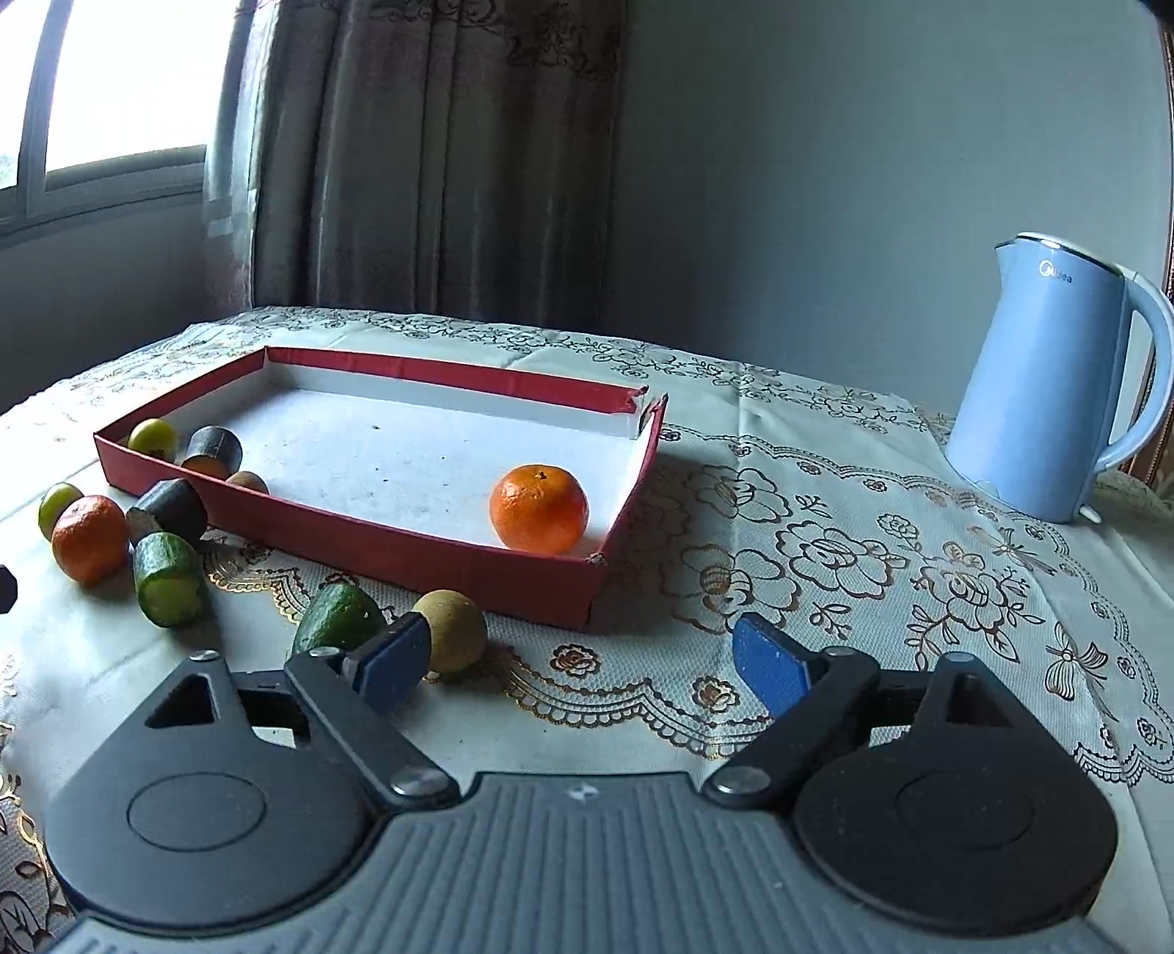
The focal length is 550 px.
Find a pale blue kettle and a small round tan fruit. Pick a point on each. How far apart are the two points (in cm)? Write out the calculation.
Pale blue kettle: at (1029, 439), depth ≈ 34.0 cm
Small round tan fruit: at (454, 617), depth ≈ 17.7 cm
Gap in the image plane ≈ 41.9 cm
Depth gap = 34.0 − 17.7 = 16.3 cm
Total distance = √(gap in the image plane² + depth gap²) = √(41.9² + 16.3²) = 45.0 cm
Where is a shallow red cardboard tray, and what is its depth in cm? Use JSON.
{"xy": [552, 591], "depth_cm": 20.2}
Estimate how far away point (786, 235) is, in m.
0.996
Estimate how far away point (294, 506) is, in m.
0.207
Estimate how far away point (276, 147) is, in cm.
62.6
